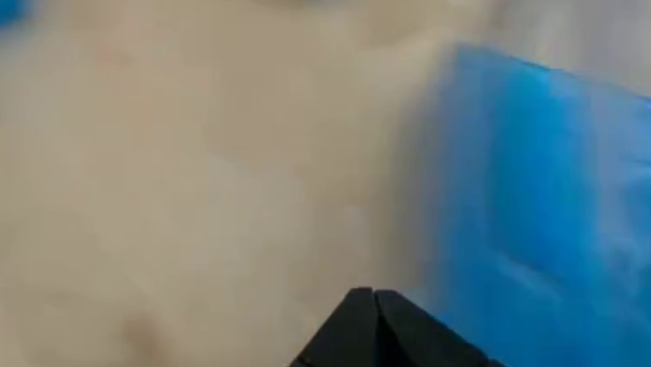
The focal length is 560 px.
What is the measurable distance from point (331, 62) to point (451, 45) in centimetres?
5.5

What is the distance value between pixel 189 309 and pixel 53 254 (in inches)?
1.57

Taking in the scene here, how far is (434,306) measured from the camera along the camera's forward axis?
177 millimetres

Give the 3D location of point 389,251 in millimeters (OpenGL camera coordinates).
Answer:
(21, -23, -185)

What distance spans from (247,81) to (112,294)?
8.3 centimetres

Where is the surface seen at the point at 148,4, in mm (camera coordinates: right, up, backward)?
(-60, 60, -190)

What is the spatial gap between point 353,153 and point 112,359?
101mm

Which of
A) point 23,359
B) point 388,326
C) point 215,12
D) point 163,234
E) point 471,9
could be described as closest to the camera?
point 388,326

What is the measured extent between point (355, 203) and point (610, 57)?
15.3 centimetres

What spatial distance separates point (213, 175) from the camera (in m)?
0.17

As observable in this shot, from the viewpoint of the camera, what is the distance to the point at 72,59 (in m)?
0.17

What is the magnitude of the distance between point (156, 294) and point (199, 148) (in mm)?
48

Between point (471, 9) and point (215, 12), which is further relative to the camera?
point (471, 9)

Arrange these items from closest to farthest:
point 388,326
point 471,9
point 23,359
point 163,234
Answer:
point 388,326 < point 23,359 < point 163,234 < point 471,9

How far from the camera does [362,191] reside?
18.9 cm

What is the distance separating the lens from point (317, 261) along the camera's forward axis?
6.90 inches

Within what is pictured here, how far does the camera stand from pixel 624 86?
0.827 ft

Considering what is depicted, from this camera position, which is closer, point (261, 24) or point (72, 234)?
point (72, 234)

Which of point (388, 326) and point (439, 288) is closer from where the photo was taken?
point (388, 326)

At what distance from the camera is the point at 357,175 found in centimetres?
19.1

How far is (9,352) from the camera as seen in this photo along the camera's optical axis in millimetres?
139

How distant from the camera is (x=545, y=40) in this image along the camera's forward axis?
247 mm

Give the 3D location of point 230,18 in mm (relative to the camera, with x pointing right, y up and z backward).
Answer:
(-34, 58, -198)
